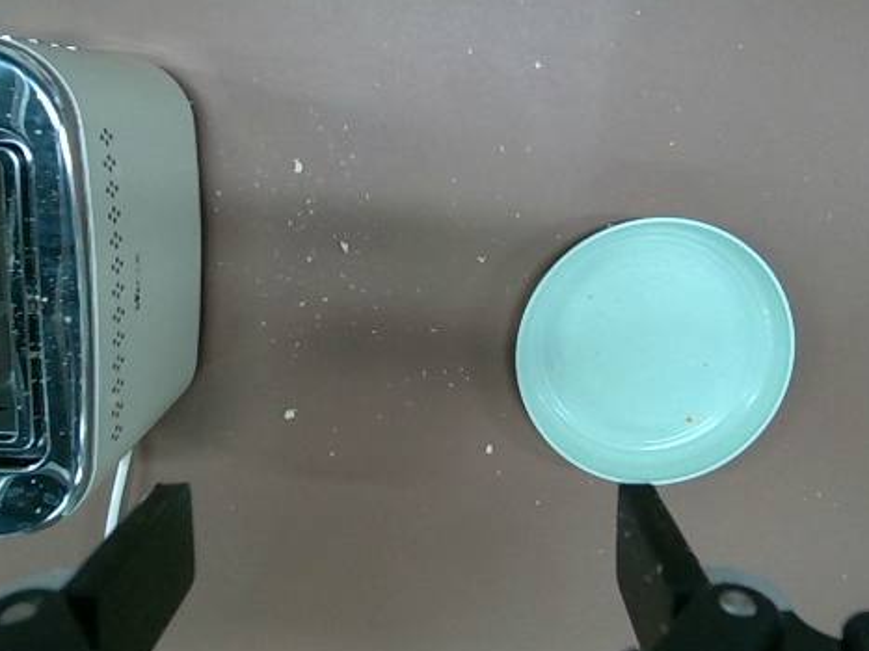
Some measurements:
From the hand's current position, the toaster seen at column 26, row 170 is to the left.
Measured sideways from the fingers, the position of the mint-green plate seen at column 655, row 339 is 16 cm to the right.
The gripper, to aim squarely at the toaster, must move in the image up.
